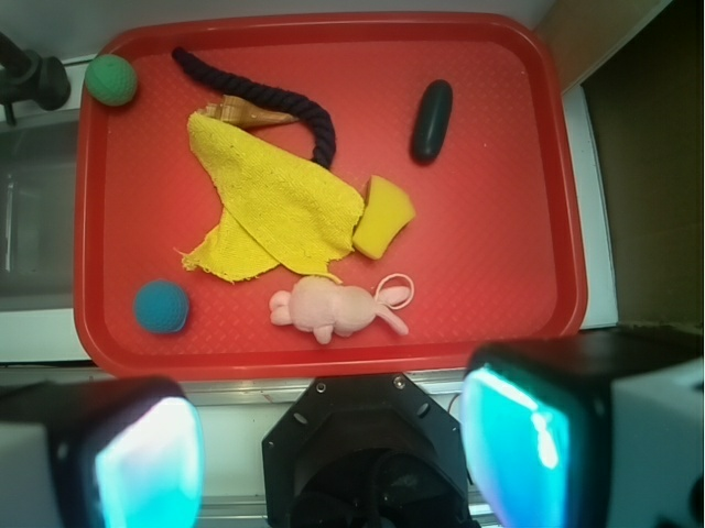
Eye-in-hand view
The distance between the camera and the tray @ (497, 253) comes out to 0.292 m.
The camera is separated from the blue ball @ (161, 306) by 0.261 m.
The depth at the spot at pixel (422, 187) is 0.296 m.
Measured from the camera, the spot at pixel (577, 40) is 0.270 m away.
